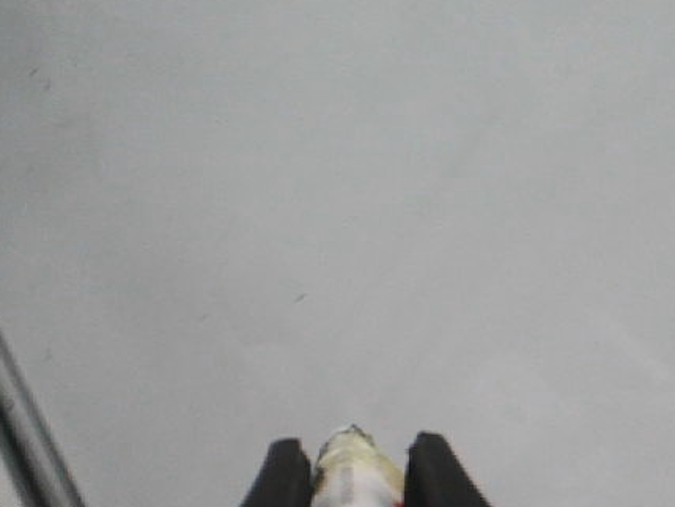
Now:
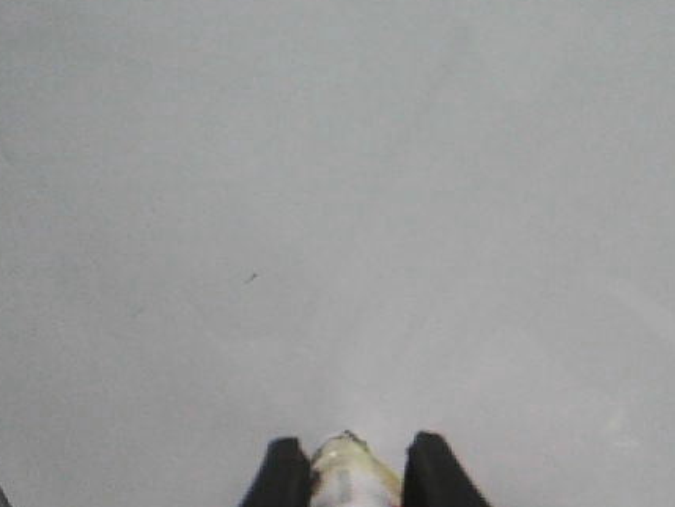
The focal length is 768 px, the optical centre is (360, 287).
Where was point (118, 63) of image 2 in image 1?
[202, 113]
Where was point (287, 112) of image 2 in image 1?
[341, 170]
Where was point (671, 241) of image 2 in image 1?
[635, 305]
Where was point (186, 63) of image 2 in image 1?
[260, 120]
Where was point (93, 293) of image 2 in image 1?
[162, 301]
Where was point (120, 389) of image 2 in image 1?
[179, 384]
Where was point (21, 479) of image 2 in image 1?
[83, 454]
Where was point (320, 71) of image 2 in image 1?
[371, 140]
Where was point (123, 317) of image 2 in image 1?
[187, 324]
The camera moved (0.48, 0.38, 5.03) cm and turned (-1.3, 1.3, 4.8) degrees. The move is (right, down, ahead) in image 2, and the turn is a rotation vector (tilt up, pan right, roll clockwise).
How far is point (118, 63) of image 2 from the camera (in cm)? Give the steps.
Match in image 1: (202, 113)
Lens distortion: small
Without the rotation = (202, 113) rotated by (1.3, -1.3, -4.8) degrees = (168, 108)
Shift in x = 168 - 118 = 50 px
Pixels from centre = 168 - 360 = -192 px
Depth = (focal length * move right - pixels from centre * move ahead) / shift = (768 * 0.48 - (-192) * 5.03) / 50 = (368.64 - (-965.76)) / 50 = 1334.4 / 50 = 26.7 cm
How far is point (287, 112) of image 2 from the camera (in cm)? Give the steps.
Match in image 1: (341, 170)
Lens distortion: small
Without the rotation = (341, 170) rotated by (1.3, -1.3, -4.8) degrees = (313, 155)
Shift in y = 155 - 112 = 43 px
Pixels from centre = 155 - 287 = -132 px
Depth = (focal length * move down - pixels from centre * move ahead) / shift = (768 * 0.38 - (-132) * 5.03) / 43 = (291.84 - (-663.96)) / 43 = 955.8 / 43 = 22.2 cm
